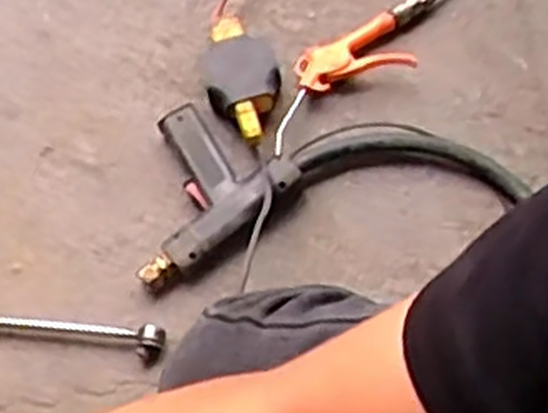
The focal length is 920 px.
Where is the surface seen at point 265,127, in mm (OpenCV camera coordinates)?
(-9, -88, 1031)

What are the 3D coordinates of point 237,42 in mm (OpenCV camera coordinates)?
(-42, -188, 1050)

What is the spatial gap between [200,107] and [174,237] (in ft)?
0.52

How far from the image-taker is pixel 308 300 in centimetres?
46.2

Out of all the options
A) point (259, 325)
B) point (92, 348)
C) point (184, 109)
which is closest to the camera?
point (259, 325)

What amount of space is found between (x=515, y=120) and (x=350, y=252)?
0.24m

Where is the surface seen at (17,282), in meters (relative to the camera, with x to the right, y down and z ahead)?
(-0.276, 0.081, 0.995)

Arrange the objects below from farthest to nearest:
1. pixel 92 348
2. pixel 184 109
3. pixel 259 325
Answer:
pixel 184 109, pixel 92 348, pixel 259 325

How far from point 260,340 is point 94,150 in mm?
660

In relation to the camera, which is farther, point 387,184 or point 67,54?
point 67,54

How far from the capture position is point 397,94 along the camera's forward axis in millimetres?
1051

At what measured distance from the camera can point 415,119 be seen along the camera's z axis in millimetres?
1012

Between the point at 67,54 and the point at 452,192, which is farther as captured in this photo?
the point at 67,54

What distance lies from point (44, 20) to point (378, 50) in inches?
16.17

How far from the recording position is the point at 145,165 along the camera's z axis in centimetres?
103.4

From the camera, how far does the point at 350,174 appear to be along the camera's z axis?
1.00 meters

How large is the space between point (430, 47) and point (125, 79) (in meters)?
0.36

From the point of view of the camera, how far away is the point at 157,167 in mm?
1029

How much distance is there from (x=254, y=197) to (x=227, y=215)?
35mm

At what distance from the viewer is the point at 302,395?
0.34 metres

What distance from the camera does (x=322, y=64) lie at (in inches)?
41.51

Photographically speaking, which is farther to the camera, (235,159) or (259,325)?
(235,159)

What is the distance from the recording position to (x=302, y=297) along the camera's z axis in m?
0.46
